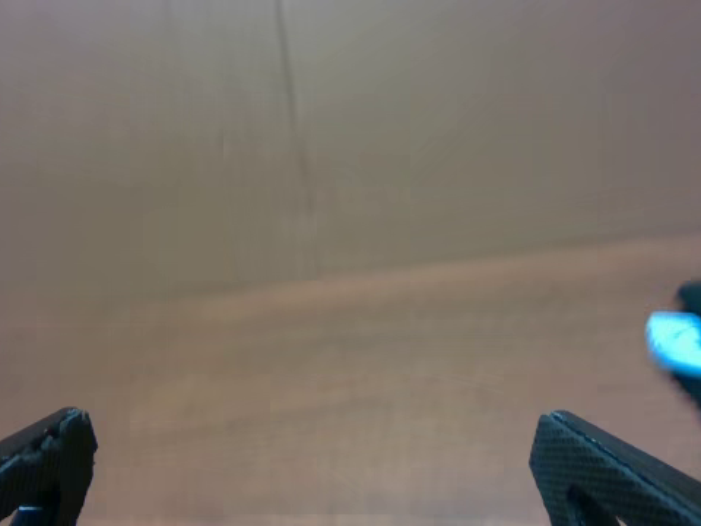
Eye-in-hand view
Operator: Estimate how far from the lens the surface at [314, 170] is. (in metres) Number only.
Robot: 0.610
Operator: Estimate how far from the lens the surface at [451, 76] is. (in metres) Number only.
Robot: 0.562
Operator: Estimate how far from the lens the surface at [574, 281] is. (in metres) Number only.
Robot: 0.547
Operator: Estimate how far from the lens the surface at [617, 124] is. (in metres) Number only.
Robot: 0.574
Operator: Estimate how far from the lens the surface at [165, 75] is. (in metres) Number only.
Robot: 0.573
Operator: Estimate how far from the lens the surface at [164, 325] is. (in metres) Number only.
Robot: 0.616
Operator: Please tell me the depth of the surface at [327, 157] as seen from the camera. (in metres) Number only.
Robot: 0.603
